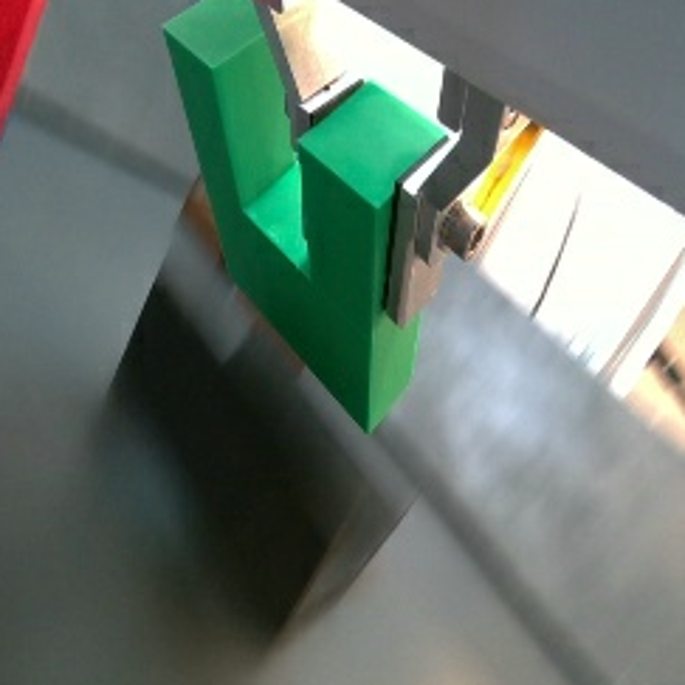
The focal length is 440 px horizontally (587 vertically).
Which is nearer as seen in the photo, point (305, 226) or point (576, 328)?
point (305, 226)

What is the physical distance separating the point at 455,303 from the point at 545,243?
0.167 meters

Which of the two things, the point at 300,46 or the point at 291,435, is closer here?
the point at 300,46

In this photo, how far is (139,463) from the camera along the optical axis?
176 millimetres

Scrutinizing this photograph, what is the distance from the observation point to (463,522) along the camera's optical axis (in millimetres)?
352

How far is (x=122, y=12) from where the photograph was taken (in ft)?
1.441

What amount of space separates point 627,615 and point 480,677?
0.167m

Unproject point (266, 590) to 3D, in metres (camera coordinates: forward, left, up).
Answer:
(0.155, 0.027, -0.066)

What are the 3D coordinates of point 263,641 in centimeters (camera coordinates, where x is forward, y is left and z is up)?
(15.5, 2.8, -7.9)

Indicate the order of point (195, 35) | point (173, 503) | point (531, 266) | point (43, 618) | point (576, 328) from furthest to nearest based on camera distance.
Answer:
1. point (531, 266)
2. point (576, 328)
3. point (173, 503)
4. point (195, 35)
5. point (43, 618)

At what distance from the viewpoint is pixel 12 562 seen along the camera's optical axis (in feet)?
0.392

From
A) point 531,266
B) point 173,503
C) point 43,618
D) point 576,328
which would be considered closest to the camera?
point 43,618

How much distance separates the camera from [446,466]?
37.3 centimetres

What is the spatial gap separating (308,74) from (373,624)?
0.175m

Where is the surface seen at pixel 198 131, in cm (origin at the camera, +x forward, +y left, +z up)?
(17.0, 5.6, 6.1)

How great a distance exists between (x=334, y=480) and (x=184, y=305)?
0.087 m

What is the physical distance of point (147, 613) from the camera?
13.5 centimetres

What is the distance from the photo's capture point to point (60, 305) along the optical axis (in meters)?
0.213

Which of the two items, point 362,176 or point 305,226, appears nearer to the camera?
point 362,176

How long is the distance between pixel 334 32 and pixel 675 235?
493 millimetres

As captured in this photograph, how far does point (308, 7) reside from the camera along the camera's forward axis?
0.116 metres

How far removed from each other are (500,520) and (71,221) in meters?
0.351

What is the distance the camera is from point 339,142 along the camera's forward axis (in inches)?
4.77
